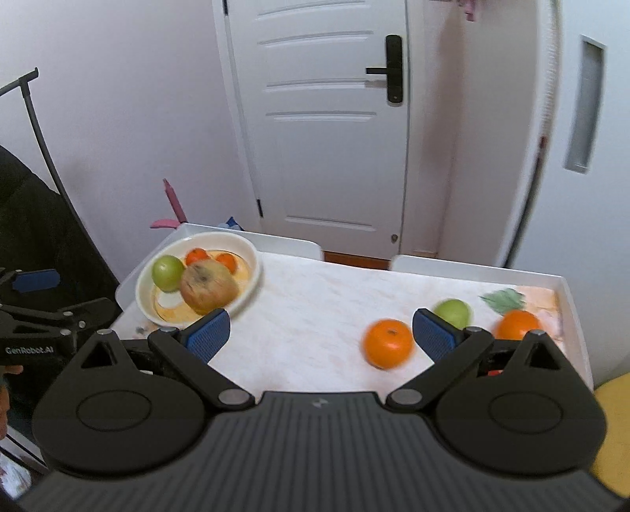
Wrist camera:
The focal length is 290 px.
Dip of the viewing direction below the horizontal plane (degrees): 41
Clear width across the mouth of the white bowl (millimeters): 197
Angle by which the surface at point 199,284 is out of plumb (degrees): 69
